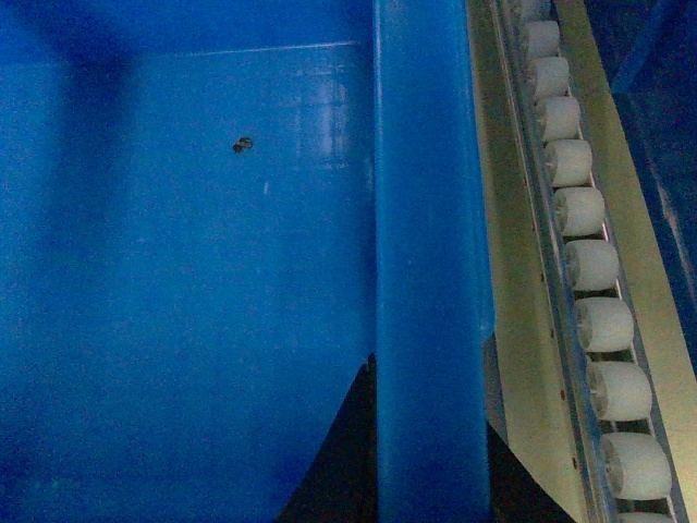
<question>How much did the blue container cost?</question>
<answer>The photo doesn't show its price.</answer>
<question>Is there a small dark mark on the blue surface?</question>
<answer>Yes, there is.</answer>
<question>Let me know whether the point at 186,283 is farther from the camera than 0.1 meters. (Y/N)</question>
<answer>Y.</answer>
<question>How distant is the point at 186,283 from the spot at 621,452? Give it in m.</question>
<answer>I'd say 0.244 meters.</answer>
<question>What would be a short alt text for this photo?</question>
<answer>Blue bin beside a row of white rollers</answer>
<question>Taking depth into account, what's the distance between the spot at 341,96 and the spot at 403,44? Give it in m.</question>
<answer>About 0.202 meters.</answer>
